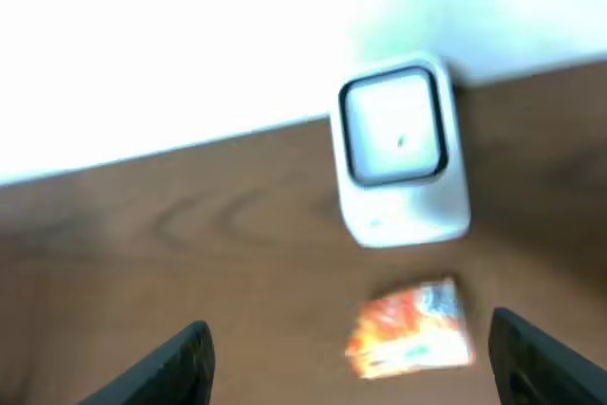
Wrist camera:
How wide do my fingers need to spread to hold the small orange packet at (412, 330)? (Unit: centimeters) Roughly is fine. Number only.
6
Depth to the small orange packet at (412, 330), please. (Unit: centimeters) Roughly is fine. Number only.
28
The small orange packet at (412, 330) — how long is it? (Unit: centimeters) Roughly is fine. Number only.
9
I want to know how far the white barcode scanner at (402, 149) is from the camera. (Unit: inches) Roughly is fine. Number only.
11
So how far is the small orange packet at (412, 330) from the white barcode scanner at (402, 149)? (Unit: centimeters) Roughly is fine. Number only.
13
